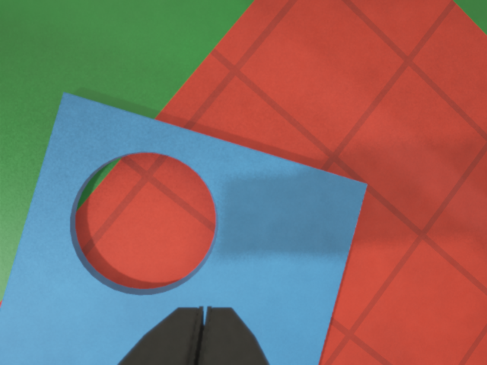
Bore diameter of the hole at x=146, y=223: 0.055 m
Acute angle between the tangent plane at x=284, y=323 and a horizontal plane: 0°
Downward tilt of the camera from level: 79°
